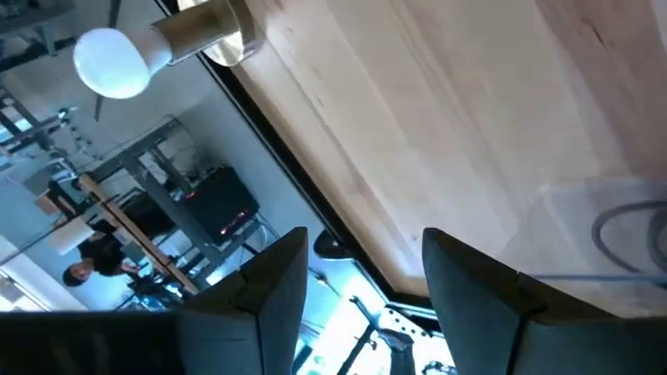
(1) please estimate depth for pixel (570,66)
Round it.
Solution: 0.20 m
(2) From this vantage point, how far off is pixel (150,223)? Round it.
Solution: 2.62 m
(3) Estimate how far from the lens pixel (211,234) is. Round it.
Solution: 2.69 m
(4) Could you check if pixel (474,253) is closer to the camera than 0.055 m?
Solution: No
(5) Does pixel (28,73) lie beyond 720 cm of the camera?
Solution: No
